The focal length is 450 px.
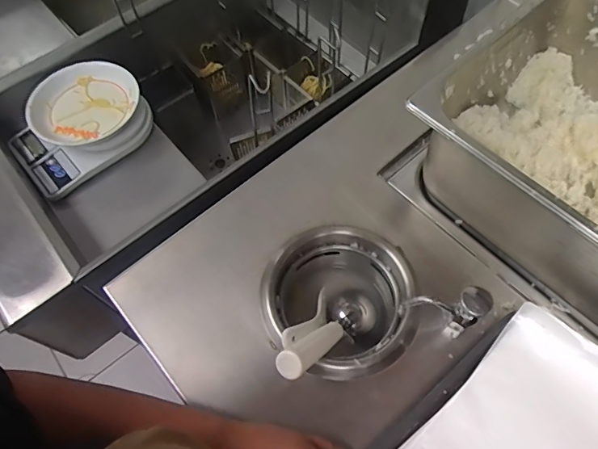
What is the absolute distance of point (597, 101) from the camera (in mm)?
606

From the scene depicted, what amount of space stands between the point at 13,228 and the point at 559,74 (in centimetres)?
76.5

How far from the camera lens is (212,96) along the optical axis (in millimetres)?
944

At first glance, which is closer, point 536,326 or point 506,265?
point 536,326

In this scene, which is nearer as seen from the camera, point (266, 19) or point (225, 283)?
point (225, 283)

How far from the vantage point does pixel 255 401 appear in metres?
0.46

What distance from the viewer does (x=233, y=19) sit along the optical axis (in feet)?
3.02

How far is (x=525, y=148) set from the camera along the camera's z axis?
552 millimetres

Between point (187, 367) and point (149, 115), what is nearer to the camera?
point (187, 367)

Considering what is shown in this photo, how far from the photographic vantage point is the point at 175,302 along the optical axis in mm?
497

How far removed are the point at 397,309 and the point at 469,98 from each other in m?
0.27

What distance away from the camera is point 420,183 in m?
0.57

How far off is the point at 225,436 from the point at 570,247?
0.36 meters

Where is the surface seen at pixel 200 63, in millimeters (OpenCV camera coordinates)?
(-210, -345, 964)

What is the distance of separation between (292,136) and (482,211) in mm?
282

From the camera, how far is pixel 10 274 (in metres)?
0.57

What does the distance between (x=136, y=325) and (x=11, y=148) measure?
43.5cm

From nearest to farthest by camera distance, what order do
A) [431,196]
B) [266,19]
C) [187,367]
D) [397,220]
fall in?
[187,367] < [431,196] < [397,220] < [266,19]

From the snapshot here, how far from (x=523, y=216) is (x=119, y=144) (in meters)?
0.60

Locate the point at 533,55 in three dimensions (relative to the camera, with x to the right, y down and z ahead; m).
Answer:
(0.313, -0.226, 0.601)

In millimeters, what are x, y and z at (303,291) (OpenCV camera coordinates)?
(6, 86, 584)

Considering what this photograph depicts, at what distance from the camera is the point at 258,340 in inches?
18.98

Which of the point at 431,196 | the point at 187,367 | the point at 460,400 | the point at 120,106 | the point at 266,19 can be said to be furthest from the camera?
the point at 266,19
